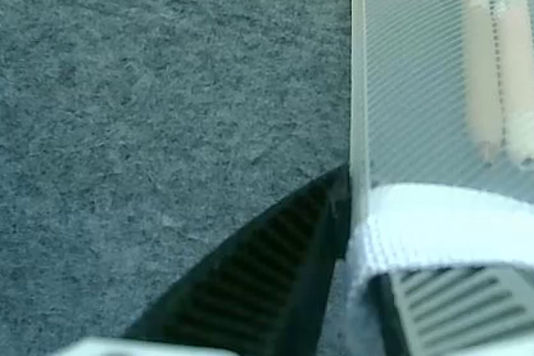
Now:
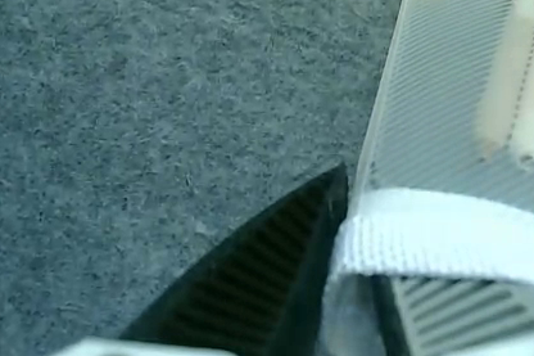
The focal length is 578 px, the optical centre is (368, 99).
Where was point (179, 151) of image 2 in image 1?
[137, 149]
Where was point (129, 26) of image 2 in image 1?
[72, 34]
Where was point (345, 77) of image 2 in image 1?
[290, 58]
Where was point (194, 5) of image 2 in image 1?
[133, 6]
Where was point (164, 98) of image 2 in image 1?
[117, 100]
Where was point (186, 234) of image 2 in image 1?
[155, 229]
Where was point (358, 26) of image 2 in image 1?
[296, 6]
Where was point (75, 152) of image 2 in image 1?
[38, 163]
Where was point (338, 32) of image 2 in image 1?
[276, 14]
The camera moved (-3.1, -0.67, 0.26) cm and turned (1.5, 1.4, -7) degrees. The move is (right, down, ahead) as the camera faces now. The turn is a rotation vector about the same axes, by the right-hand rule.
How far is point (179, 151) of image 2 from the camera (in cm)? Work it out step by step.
Match in image 1: (137, 149)
Lens distortion: small
Corrected for the turn = (137, 149) rotated by (-1.5, -1.4, 7) degrees = (115, 135)
Parallax in x = 115 - 179 = -64 px
Pixels from centre = 115 - 368 = -253 px
Depth = (focal length * move right - pixels from centre * move ahead) / parallax = (578 * (-3.1) - (-253) * 0.26) / (-64) = (-1791.8 - (-65.78)) / (-64) = -1726.02 / (-64) = 27.0 cm
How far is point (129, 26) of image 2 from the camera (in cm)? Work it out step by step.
Match in image 1: (72, 34)
Lens distortion: small
Corrected for the turn = (72, 34) rotated by (-1.5, -1.4, 7) degrees = (64, 12)
Parallax in x = 64 - 129 = -65 px
Pixels from centre = 64 - 368 = -304 px
Depth = (focal length * move right - pixels from centre * move ahead) / parallax = (578 * (-3.1) - (-304) * 0.26) / (-65) = (-1791.8 - (-79.04)) / (-65) = -1712.76 / (-65) = 26.4 cm
